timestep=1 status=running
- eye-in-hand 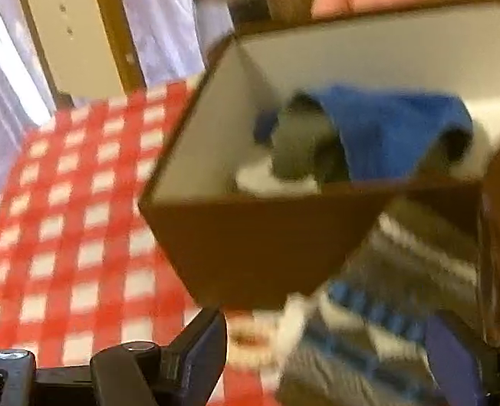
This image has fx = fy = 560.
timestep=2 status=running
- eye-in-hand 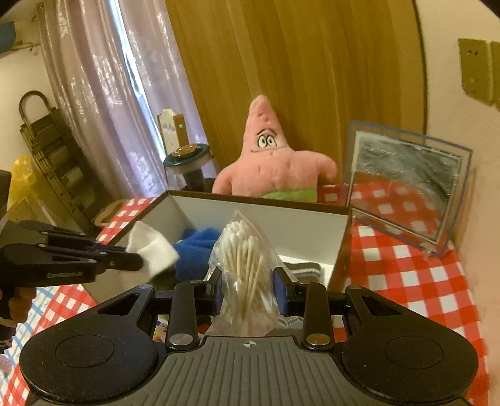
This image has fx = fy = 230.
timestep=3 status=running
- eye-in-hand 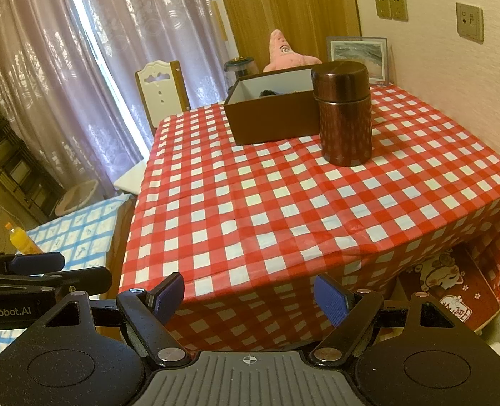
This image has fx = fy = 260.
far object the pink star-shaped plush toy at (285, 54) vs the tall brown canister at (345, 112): The pink star-shaped plush toy.
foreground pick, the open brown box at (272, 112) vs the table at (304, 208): The table.
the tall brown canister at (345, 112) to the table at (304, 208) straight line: 0.192 meters.
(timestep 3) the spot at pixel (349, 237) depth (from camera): 0.379 meters.
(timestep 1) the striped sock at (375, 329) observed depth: 0.309 meters.
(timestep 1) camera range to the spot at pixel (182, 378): 0.100 meters.
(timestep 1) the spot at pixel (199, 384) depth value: 0.108 meters.
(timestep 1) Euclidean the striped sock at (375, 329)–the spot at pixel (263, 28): 0.332 meters.
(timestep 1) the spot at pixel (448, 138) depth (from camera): 0.422 meters.
